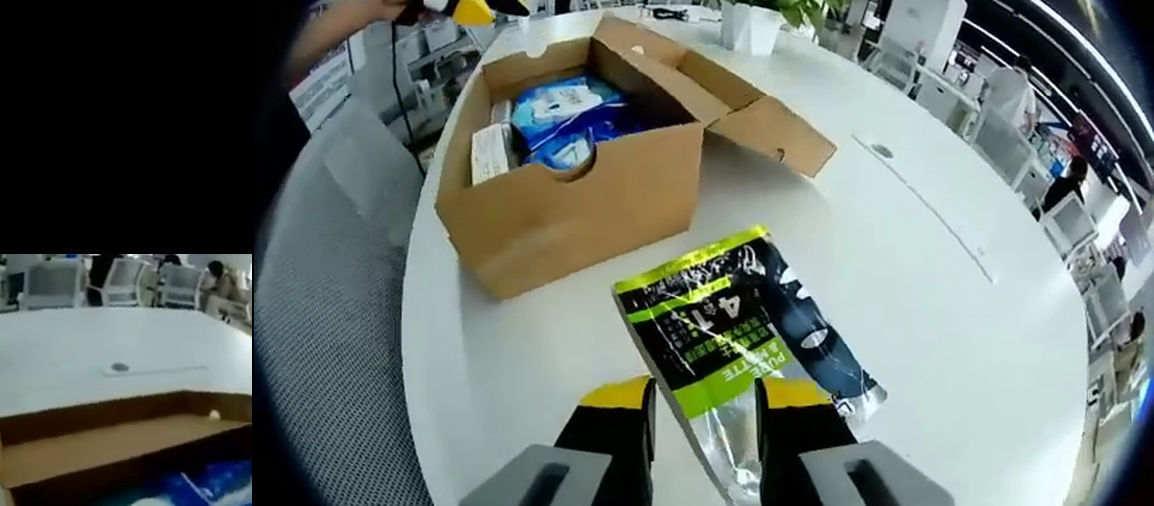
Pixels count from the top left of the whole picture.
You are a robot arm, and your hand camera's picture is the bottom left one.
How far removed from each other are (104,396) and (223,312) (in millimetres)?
3144

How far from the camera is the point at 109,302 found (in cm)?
259.9

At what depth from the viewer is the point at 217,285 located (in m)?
3.179

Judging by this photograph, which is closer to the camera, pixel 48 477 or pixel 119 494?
pixel 48 477

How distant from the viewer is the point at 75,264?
1.947 meters

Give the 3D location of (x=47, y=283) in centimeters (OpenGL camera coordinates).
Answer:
(-62.1, 77.5, -197.6)

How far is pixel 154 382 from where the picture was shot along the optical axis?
572 millimetres

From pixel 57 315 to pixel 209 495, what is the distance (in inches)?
34.53

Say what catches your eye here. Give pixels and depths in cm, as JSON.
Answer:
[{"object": "brown cardboard shoe box", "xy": [97, 445], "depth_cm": 29.5}]

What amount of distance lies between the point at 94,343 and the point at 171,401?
1.221ft

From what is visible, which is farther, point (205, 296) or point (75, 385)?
point (205, 296)

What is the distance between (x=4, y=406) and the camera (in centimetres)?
44.0

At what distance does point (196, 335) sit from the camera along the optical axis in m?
0.927

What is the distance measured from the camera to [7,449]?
30.9 cm

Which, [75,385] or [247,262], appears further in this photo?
[247,262]

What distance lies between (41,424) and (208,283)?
3404 mm

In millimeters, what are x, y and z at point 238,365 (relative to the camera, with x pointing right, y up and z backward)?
(324, 46, -728)

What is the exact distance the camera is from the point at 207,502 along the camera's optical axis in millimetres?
240
